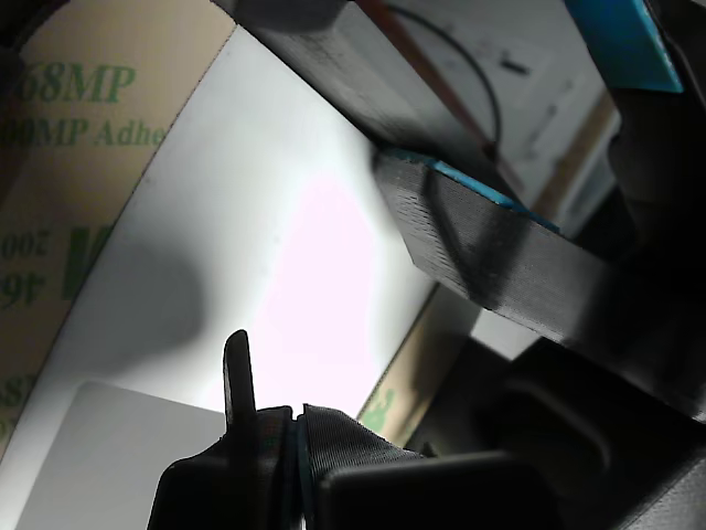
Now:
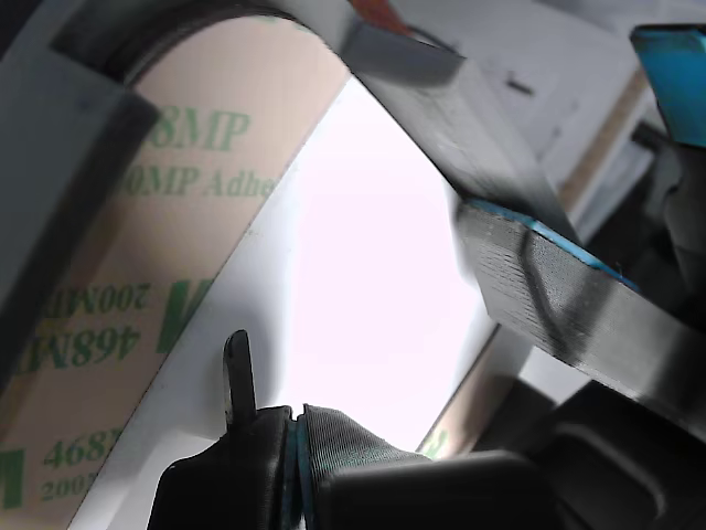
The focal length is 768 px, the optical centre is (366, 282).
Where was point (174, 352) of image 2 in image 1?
[81, 298]
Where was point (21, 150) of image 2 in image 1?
out of view
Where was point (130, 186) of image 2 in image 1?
[23, 138]
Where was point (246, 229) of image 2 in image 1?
[141, 176]
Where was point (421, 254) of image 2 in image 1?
[338, 204]
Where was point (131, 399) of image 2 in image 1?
[42, 344]
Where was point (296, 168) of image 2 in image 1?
[189, 118]
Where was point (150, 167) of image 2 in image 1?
[40, 120]
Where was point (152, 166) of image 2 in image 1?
[42, 119]
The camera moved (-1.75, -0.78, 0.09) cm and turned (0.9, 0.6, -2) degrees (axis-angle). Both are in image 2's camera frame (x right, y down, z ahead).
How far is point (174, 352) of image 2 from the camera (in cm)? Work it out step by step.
Same point in image 1: (81, 298)
Lens distortion: too large to triangulate
Depth ≈ 11.2 cm
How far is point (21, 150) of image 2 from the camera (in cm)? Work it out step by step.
Same point in image 1: out of view, so can't triangulate
Depth ≈ 7.3 cm
